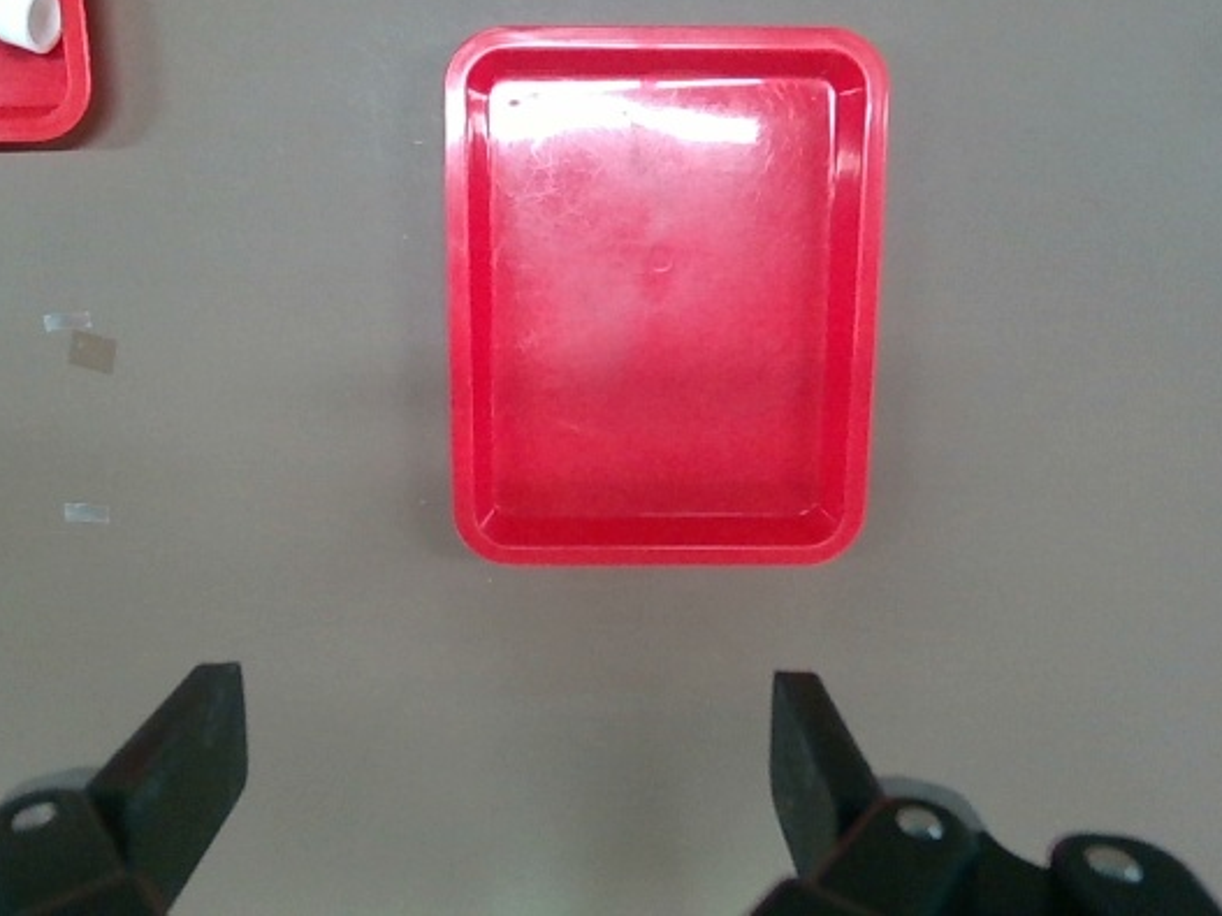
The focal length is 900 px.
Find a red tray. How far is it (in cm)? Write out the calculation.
Location: (666, 325)
Endpoints: (665, 28), (665, 562)
Apparent span = 562 − 28 = 534 px
Physical span ≈ 32.9 cm
Depth = focal length × physical span ÷ apparent span = 900 × 32.9 ÷ 534 = 55.4 cm
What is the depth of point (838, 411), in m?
0.58
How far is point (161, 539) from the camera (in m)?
0.61
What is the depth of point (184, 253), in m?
0.58
